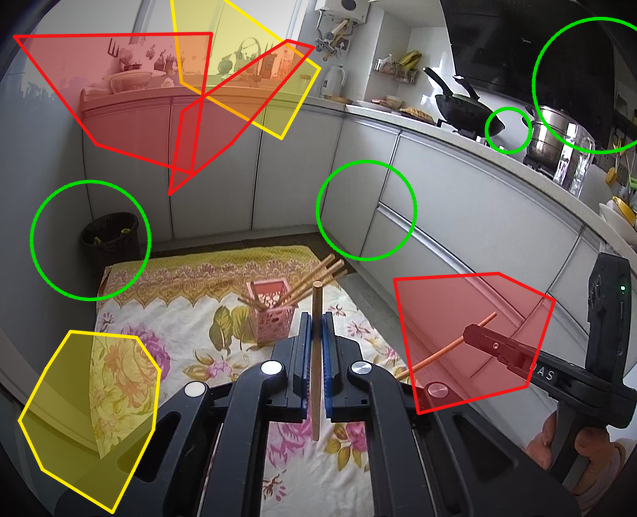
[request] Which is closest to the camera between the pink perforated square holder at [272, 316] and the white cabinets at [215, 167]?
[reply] The pink perforated square holder.
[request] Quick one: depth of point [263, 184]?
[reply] 1.118 metres.
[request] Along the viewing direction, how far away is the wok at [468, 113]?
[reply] 0.700 metres.
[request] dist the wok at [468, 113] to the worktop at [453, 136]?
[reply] 0.250 metres.
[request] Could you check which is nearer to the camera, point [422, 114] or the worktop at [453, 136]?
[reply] The worktop at [453, 136].
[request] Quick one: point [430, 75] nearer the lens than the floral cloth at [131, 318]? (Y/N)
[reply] N.
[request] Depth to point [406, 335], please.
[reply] 0.970 metres.
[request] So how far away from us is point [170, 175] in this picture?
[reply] 0.854 metres.
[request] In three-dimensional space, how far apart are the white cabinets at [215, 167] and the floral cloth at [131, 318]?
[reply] 0.758 metres.
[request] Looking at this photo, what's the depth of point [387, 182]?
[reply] 0.942 metres.
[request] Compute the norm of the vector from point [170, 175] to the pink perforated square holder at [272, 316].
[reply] 0.828 metres.
